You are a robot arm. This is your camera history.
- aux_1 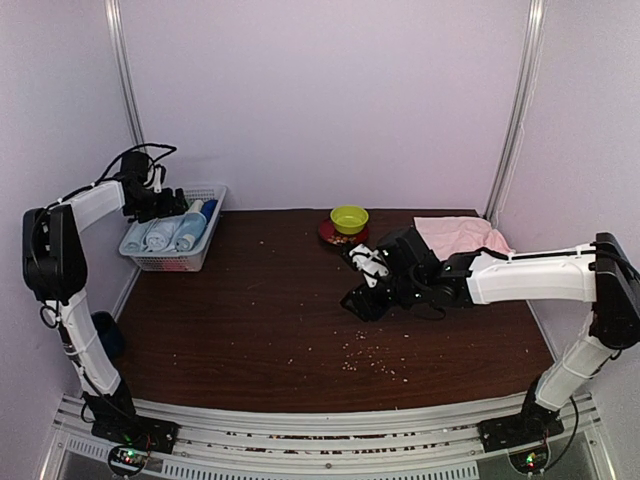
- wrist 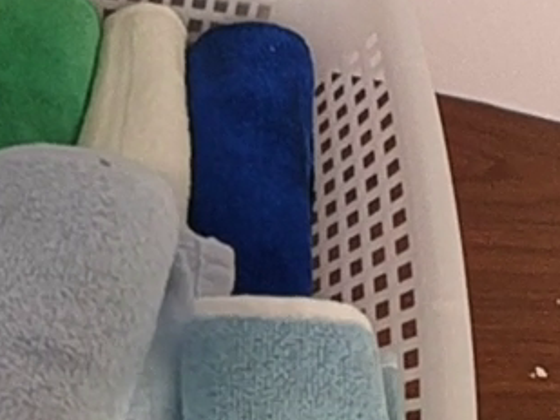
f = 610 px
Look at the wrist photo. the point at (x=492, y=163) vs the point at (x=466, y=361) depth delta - 0.18 meters.
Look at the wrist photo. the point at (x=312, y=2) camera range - 0.28 meters.
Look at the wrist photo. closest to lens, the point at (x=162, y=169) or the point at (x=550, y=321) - The point at (x=162, y=169).
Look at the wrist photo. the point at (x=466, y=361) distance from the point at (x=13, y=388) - 0.14 meters.
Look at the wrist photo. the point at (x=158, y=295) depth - 0.16 meters.
